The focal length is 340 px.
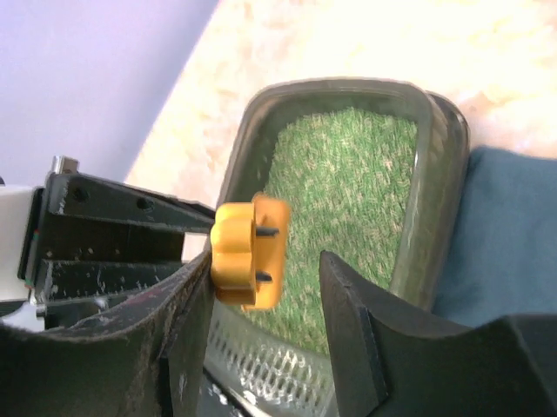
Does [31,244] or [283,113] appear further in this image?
[283,113]

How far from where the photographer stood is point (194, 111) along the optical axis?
63.5 cm

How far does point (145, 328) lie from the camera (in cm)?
7.0

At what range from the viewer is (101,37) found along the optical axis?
24.54 inches

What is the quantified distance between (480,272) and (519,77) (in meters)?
0.217

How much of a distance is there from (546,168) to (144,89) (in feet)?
2.310

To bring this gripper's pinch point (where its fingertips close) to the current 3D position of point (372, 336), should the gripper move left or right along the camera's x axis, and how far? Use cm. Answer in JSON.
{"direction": "right", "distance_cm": 2.4}

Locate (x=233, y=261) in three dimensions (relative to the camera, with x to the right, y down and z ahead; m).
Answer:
(-0.018, 0.020, 0.136)

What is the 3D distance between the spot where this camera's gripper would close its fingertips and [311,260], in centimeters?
26.1

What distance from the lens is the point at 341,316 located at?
0.103 meters

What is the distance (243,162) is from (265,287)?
0.822 feet

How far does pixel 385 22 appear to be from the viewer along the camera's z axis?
18.42 inches

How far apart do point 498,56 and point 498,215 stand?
0.642 feet

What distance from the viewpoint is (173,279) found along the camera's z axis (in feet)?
0.355

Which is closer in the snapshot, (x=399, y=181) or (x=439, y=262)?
(x=439, y=262)

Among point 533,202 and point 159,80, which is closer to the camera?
point 533,202

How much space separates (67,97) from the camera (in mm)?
621

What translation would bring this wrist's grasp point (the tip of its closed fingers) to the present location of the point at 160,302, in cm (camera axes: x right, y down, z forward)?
(-2.7, 0.4, -6.1)

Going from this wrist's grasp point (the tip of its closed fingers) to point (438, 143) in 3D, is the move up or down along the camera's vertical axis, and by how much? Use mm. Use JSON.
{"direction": "up", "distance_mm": 77}

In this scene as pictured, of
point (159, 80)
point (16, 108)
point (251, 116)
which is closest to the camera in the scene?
point (251, 116)

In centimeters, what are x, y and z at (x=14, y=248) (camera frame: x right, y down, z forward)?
(-13.7, 1.9, 17.5)

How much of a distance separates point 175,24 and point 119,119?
231 mm

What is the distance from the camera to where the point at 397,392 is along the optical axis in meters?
0.063

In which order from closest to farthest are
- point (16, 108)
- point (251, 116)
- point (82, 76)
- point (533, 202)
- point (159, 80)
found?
point (533, 202) < point (251, 116) < point (16, 108) < point (82, 76) < point (159, 80)

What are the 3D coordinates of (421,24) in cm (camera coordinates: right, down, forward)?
(18.6, -24.2, 43.7)

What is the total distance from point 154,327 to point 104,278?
0.125 m

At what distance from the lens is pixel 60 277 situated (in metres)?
0.167
